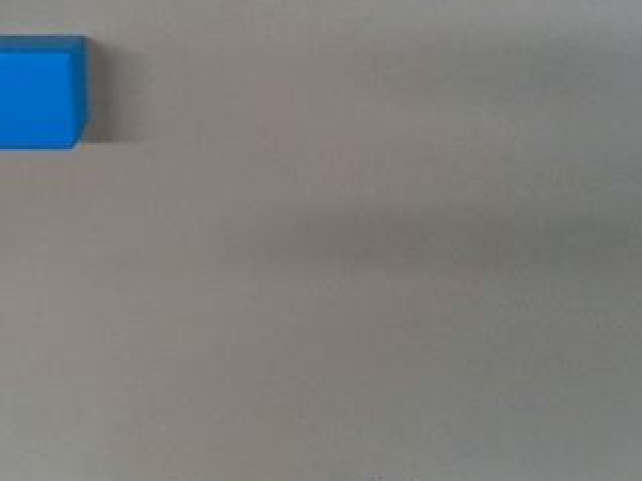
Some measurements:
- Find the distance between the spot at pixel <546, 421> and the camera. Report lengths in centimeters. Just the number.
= 55.1
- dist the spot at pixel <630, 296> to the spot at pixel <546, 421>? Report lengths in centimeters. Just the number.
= 10.1
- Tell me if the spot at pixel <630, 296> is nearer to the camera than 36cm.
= No
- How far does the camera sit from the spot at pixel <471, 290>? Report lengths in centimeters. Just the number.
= 50.1
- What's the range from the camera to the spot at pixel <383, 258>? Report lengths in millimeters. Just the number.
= 483
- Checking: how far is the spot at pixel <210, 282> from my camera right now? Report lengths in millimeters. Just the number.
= 474
